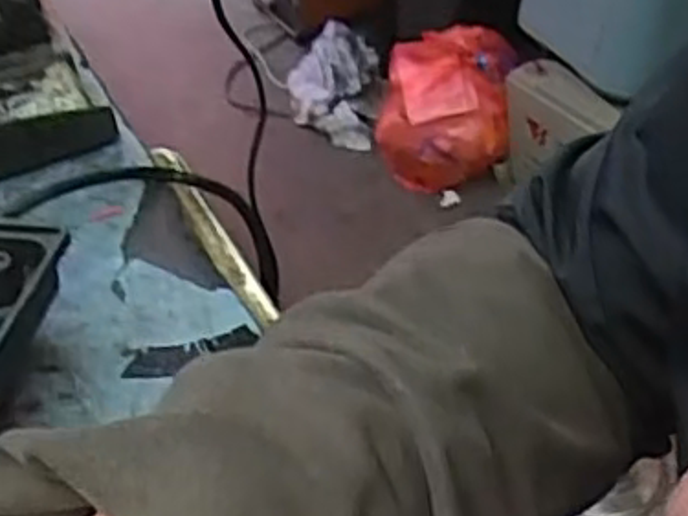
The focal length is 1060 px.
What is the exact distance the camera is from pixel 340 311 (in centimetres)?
34.0

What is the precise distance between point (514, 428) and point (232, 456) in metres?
0.100

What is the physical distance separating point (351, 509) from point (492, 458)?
0.064 metres

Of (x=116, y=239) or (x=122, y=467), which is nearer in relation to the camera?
(x=122, y=467)

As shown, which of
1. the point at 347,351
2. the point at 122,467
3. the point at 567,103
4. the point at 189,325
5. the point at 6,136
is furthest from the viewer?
the point at 567,103

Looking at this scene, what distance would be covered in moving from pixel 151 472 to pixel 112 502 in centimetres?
1.0

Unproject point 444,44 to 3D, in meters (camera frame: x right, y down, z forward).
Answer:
(0.172, -0.361, 1.794)

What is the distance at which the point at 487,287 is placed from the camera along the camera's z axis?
13.58 inches

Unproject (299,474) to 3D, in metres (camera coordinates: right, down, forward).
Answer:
(-0.010, 0.052, 0.261)

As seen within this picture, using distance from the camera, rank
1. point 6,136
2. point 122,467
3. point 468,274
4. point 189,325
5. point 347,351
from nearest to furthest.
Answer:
point 122,467 → point 347,351 → point 468,274 → point 189,325 → point 6,136

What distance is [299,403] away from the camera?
0.287 m

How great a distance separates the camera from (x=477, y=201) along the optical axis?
187.3cm

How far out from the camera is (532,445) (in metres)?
0.324

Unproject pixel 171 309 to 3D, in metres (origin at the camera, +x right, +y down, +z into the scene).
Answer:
(-0.073, 0.022, 0.467)

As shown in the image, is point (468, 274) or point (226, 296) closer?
point (468, 274)

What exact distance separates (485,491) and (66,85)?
37.9 cm

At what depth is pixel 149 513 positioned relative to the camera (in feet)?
0.798

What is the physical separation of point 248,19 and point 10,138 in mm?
2026

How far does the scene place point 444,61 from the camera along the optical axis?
179.2 centimetres

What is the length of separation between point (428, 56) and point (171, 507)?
161.5cm

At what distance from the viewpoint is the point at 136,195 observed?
1.727 feet

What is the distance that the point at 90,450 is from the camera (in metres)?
0.254

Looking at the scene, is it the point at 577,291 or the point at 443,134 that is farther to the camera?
the point at 443,134
